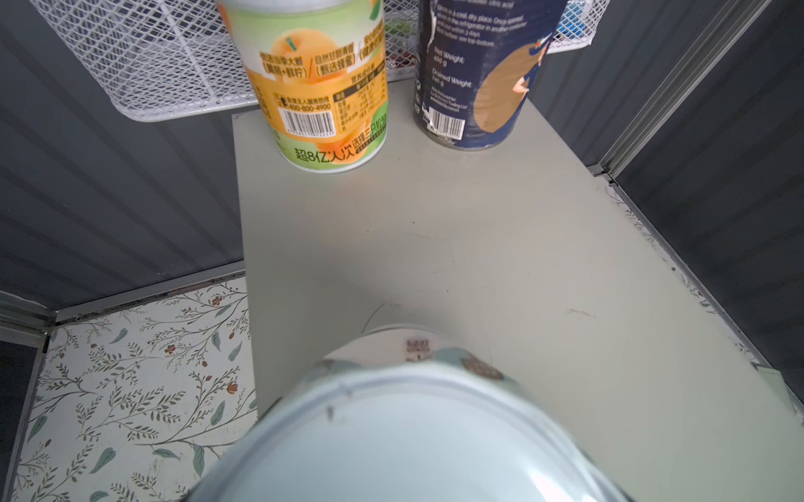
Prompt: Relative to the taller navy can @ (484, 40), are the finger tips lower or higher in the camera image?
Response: lower

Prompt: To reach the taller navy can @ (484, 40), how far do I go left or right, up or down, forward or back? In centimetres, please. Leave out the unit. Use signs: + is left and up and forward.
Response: (-4.0, +11.1, +9.6)

